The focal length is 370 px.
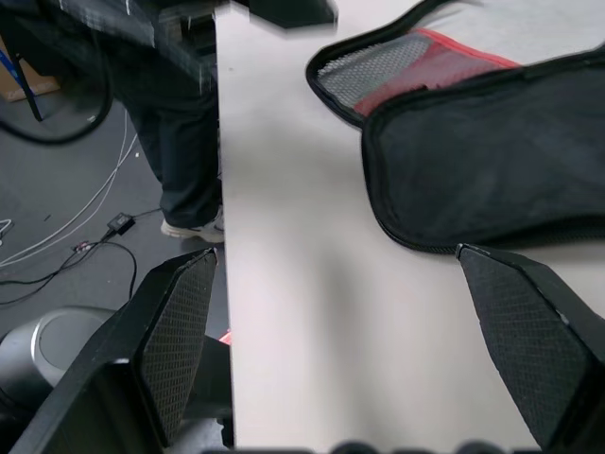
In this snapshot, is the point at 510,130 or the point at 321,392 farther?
the point at 510,130

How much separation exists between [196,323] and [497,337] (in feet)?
0.227

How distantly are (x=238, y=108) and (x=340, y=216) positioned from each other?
0.143m

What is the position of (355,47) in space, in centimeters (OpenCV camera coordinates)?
(4.9, -15.3, 31.7)

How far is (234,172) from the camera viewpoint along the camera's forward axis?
244 mm

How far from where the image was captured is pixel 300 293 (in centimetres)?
17.9

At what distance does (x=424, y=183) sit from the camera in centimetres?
20.5

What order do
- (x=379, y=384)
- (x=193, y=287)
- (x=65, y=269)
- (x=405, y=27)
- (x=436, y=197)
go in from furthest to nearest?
1. (x=65, y=269)
2. (x=405, y=27)
3. (x=436, y=197)
4. (x=379, y=384)
5. (x=193, y=287)

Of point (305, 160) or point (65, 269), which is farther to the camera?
point (65, 269)

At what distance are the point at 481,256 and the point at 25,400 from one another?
0.348 m

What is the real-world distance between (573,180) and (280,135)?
175 millimetres

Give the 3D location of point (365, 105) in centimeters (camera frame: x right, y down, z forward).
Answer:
(4.8, -8.7, 26.7)

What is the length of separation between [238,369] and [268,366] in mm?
13

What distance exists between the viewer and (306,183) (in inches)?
9.00

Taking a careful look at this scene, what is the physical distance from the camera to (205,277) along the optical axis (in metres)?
0.095

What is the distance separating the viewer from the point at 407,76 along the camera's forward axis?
11.23 inches

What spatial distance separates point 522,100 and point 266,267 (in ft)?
0.626

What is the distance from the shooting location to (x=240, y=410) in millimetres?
148

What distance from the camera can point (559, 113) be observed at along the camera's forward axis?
0.720 ft

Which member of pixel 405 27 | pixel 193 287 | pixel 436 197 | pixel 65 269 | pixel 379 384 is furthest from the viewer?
pixel 65 269

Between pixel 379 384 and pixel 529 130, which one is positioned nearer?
pixel 379 384

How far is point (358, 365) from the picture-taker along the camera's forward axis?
152 millimetres

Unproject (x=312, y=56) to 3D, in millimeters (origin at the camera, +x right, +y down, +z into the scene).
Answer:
(12, -149, 324)
